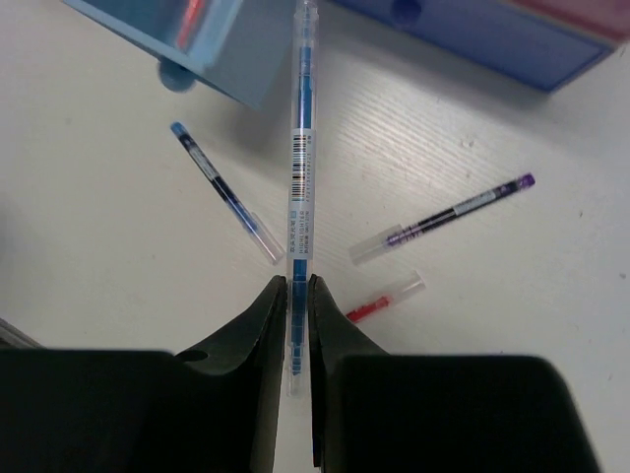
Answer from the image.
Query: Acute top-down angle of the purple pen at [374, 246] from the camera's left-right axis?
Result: 26°
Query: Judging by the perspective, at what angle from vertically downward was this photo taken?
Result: 11°
